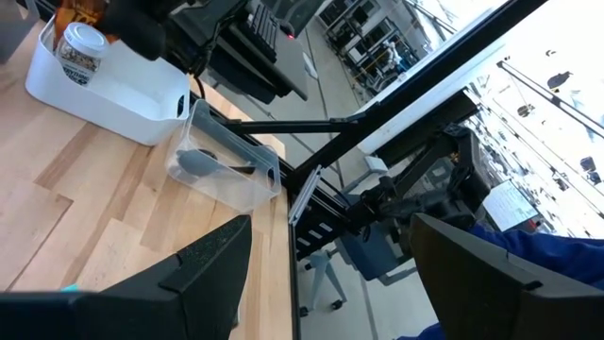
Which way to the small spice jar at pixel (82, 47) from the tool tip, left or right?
left
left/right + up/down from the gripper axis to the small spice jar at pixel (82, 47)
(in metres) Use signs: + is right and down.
(-0.279, -0.073)
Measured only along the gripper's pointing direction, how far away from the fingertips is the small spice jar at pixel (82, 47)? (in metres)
0.296
